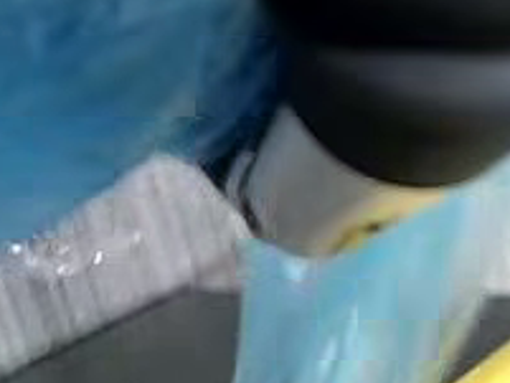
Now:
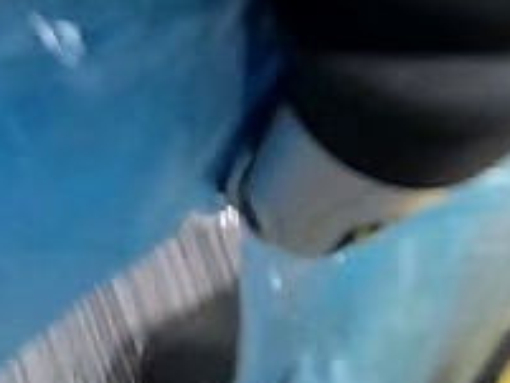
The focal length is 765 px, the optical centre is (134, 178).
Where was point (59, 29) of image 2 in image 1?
moved
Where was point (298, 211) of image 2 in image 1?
on the gripper
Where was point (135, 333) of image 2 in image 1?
out of view
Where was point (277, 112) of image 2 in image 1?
on the gripper
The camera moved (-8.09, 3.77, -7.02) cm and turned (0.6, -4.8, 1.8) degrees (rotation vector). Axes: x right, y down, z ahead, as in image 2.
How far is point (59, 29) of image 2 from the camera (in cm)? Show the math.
Same point in image 1: it moved, so can't triangulate
Estimated depth ≈ 8.3 cm
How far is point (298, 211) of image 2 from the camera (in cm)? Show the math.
Same point in image 1: it moves with the camera, so can't triangulate
Estimated depth ≈ 9.5 cm
